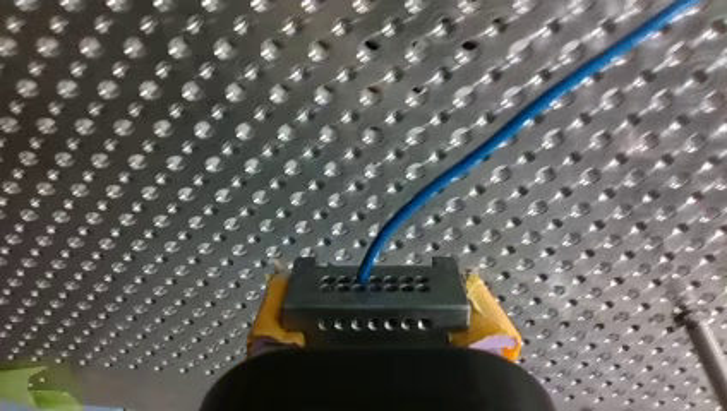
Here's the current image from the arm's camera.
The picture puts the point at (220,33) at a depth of 21 cm.
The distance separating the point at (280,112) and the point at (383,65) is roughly 5 cm.
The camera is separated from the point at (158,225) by 29 cm.
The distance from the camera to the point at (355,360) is 8 cm.
